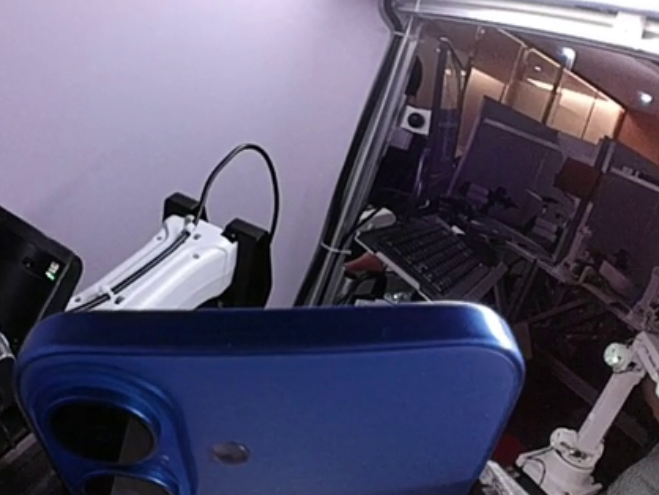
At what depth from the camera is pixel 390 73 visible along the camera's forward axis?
2.524 feet

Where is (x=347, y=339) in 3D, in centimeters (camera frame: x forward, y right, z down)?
(6.8, 0.2, 1.1)

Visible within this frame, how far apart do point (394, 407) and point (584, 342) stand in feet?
12.567

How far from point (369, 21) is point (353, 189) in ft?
0.803

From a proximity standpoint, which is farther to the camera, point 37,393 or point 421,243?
point 421,243

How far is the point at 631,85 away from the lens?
13.324ft

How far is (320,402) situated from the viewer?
71mm

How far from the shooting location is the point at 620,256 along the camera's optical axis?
332.7 centimetres

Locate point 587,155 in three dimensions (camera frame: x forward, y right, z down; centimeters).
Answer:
(365.4, 184.5, -63.0)

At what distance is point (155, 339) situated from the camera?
0.065 meters

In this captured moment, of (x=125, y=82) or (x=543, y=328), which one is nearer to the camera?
(x=125, y=82)

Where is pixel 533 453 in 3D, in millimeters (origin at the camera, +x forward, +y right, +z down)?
(1051, 428, 422)

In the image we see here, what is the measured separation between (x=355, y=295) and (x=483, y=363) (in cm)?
83.7

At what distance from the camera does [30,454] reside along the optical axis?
15.6 cm

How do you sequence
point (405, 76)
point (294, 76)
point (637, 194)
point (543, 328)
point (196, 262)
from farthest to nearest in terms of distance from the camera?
point (543, 328)
point (637, 194)
point (405, 76)
point (294, 76)
point (196, 262)

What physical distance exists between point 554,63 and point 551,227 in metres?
1.554

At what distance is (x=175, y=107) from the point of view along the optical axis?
0.661 metres

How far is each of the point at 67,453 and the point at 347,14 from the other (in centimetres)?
73.7

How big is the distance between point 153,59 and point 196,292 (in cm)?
35.1

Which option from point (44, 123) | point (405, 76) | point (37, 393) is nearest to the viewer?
point (37, 393)

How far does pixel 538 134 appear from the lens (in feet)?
13.058

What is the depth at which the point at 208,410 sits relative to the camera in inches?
2.74

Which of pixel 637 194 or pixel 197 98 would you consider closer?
pixel 197 98
